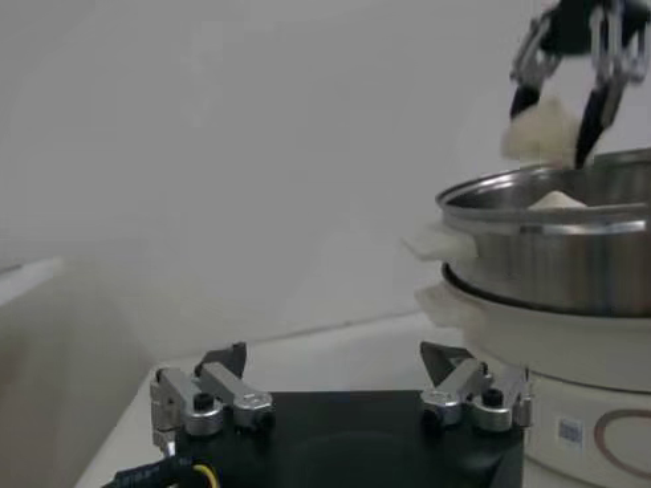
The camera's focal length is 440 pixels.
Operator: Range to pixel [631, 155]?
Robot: about 47.6cm
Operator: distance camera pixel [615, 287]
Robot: about 27.5cm
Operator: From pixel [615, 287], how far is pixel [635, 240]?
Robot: about 3.1cm
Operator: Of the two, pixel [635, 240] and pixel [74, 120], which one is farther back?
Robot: pixel [74, 120]
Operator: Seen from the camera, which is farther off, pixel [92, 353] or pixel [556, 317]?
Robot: pixel [92, 353]
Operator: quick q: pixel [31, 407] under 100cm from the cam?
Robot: yes
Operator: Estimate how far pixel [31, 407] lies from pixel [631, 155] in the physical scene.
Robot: about 94.2cm
